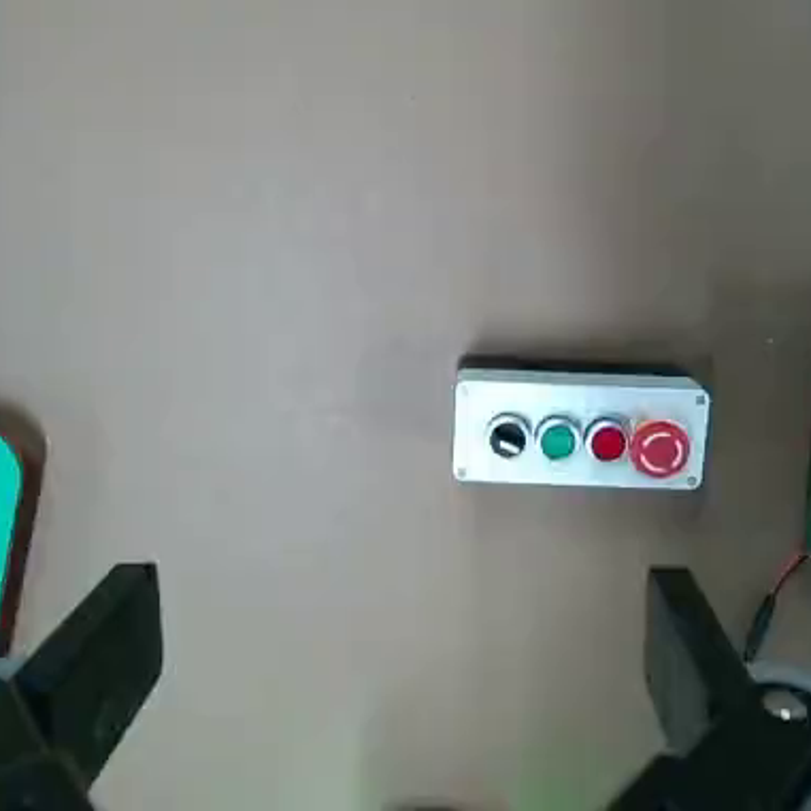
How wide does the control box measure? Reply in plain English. The real width of the control box is roughly 78 millimetres.
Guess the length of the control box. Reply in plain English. The actual length of the control box is close to 170 millimetres.
